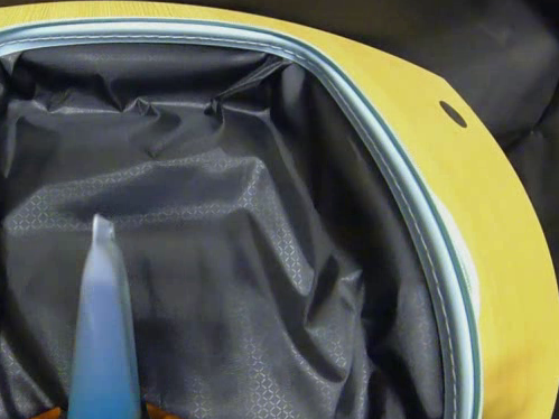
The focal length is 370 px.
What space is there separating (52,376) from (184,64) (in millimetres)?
205

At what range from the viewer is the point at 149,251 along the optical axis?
0.536ft

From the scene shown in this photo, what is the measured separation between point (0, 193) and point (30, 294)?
0.06 m

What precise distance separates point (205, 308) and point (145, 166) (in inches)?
3.61

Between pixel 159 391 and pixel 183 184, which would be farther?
pixel 183 184

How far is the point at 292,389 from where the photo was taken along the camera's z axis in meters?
0.16

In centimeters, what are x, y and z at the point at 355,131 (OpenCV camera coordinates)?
(4.6, -4.8, 19.5)

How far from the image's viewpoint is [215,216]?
0.19 meters

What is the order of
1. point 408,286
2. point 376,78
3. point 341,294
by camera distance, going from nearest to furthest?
point 408,286, point 341,294, point 376,78

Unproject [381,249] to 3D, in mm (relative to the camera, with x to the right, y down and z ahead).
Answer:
(53, 20, 175)

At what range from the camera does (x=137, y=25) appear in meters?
0.17

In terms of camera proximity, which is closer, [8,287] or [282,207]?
[8,287]

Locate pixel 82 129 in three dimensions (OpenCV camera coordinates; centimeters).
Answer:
(-10.8, -5.7, 17.9)

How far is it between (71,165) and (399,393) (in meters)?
0.22

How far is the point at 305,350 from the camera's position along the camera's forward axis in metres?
0.17

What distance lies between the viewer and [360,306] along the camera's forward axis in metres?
0.19

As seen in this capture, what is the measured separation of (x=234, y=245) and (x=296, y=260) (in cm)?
3.6

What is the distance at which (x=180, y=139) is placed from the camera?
204mm

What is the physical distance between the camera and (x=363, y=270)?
7.35 inches

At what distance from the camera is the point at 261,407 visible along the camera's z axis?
5.91 inches

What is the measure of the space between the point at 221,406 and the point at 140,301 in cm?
6.9

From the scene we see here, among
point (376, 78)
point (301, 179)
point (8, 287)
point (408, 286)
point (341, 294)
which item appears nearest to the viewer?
point (8, 287)

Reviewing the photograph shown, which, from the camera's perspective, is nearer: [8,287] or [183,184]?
[8,287]
